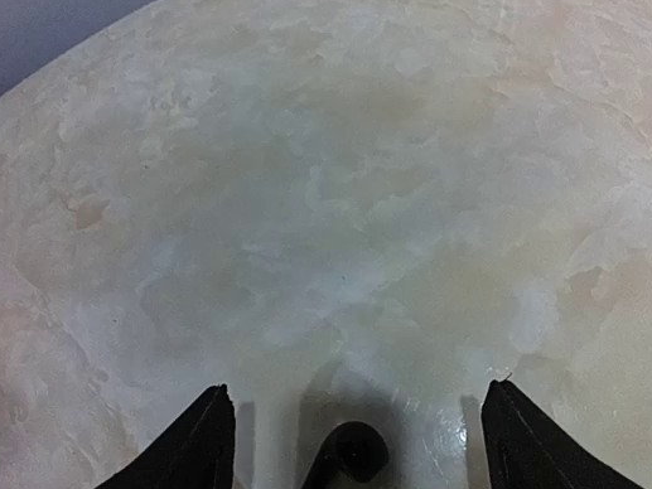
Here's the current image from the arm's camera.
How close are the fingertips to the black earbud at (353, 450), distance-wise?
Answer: about 2 centimeters
